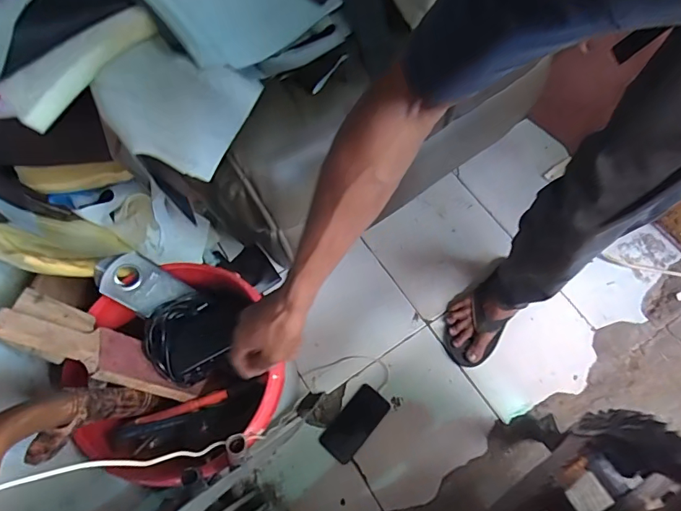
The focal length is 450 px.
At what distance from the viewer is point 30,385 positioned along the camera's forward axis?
0.594 meters

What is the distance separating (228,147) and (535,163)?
2.676ft

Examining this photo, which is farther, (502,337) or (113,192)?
(502,337)

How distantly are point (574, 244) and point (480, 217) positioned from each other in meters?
0.511

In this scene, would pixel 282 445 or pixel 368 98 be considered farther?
pixel 282 445

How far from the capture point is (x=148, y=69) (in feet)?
1.757

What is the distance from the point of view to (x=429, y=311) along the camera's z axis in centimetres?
99.6

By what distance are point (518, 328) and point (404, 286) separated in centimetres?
26.0

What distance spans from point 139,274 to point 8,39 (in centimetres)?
32.6

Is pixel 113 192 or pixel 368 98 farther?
pixel 113 192

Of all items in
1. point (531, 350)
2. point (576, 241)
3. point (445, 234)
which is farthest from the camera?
point (445, 234)

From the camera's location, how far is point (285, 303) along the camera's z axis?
48.6 cm

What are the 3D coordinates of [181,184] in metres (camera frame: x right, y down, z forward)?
(-0.246, -0.109, 0.689)

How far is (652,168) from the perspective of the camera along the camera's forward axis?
0.492 m

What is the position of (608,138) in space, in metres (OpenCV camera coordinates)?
(0.315, -0.138, 0.526)

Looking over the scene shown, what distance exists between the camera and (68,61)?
537mm

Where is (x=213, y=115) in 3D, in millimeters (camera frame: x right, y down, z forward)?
(-169, -187, 598)

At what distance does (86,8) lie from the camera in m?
0.536

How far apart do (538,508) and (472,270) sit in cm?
54.1

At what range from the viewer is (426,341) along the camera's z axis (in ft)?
3.193

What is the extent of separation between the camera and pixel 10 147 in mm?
686

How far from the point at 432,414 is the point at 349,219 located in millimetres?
625

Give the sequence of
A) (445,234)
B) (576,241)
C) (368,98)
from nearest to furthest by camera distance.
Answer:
(368,98) < (576,241) < (445,234)
